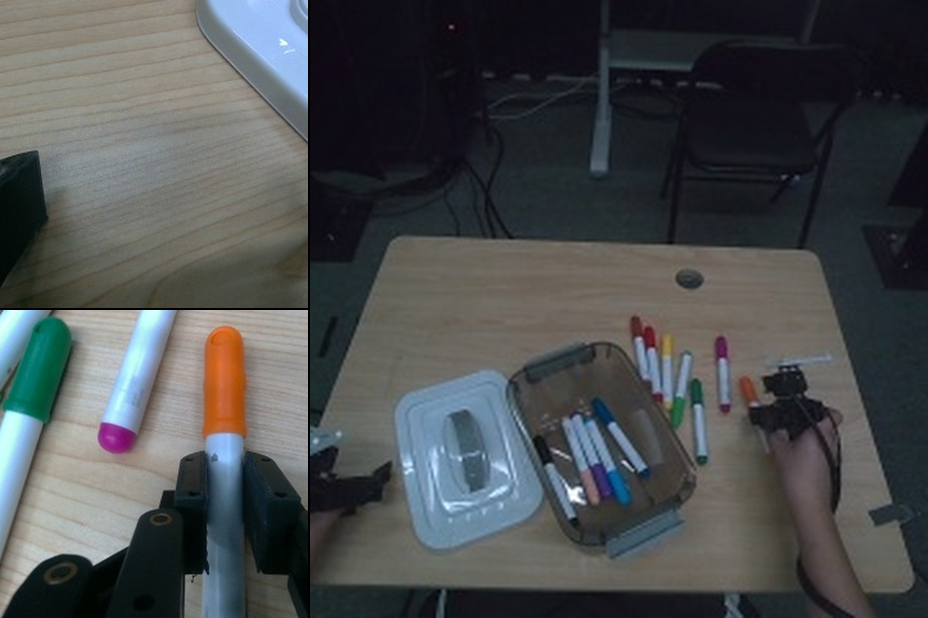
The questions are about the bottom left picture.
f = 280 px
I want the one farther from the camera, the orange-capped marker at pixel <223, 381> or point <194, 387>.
Point <194, 387>.
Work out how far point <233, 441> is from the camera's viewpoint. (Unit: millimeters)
88 mm.
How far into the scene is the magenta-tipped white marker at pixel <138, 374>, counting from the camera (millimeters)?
115 mm.
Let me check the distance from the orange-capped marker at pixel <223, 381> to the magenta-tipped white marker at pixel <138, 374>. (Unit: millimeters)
40 mm.
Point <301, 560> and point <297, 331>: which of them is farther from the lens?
Point <297, 331>.
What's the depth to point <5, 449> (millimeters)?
122 mm.
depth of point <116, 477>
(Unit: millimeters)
123 mm.
